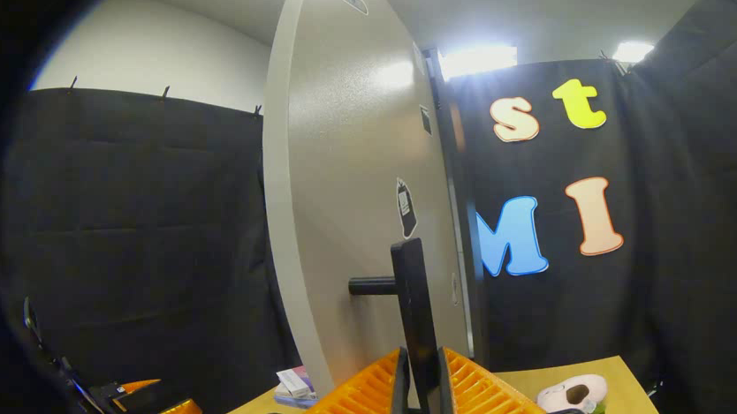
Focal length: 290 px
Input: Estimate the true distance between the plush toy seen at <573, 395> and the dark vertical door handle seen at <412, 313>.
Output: 0.609 m
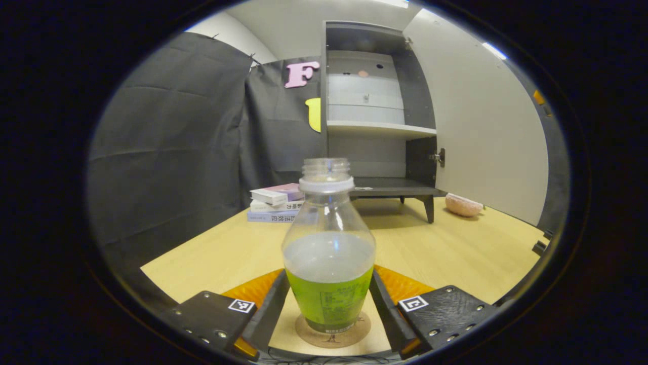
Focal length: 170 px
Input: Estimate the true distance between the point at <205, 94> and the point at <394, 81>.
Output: 1.159 m
